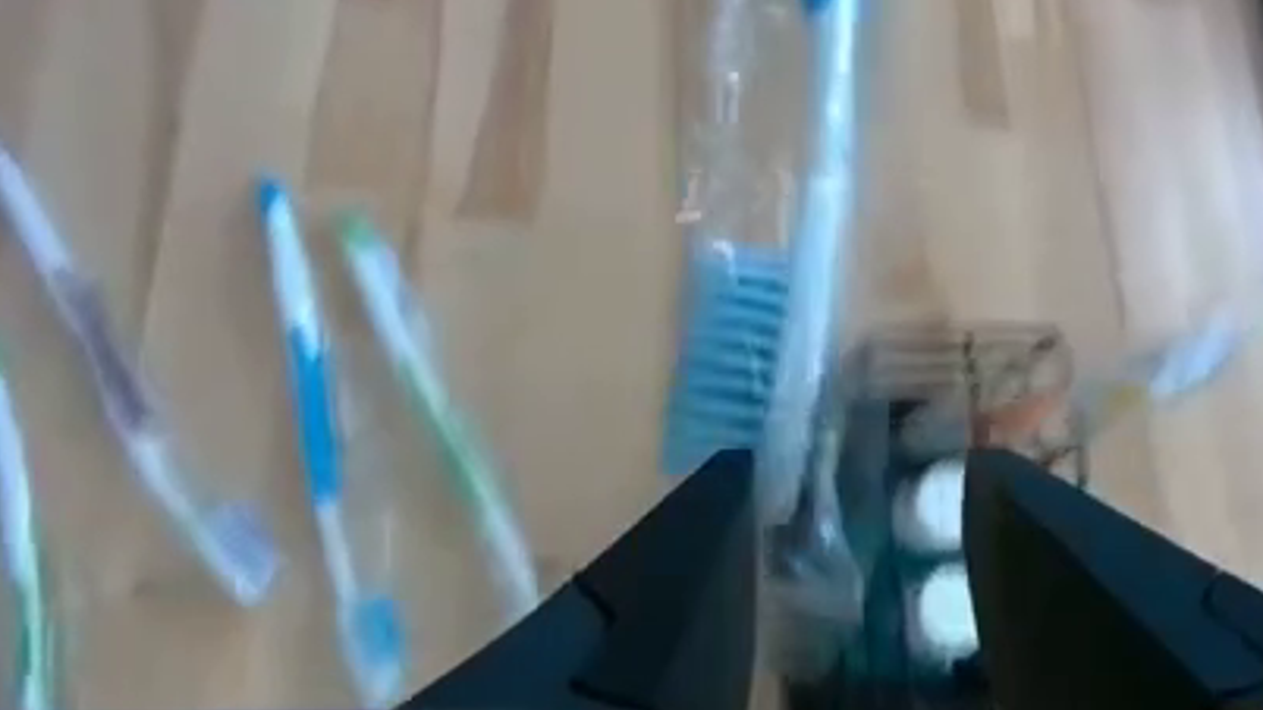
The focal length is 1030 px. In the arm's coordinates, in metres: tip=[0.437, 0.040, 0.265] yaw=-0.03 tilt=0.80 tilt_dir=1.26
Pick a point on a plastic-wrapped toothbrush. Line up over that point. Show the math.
Plastic-wrapped toothbrush: pixel (227, 535)
Going straight down, the gripper lands at: (592, 682)
Offset right in the picture ≈ -0.119 m
Offset up in the picture ≈ 0.039 m
Picture right, in the arm's axes = (cos(yaw), sin(yaw)) = (cos(-0.03), sin(-0.03)) = (1.000, -0.030)
Picture up, in the arm's axes = (-sin(yaw), cos(yaw)) = (0.030, 1.000)
Move = offset right × picture right + offset up × picture up = -0.119 × (1.000, -0.030) + 0.039 × (0.030, 1.000) = (-0.118, 0.043) m
Target = tip + move = (0.437, 0.040) + (-0.118, 0.043) = (0.319, 0.083) m
Distance to move = √((-0.118)² + 0.043²) = 0.126 m
Lined up to begin with (within 0.02 m)? 0.126 ≥ 0.02, so no
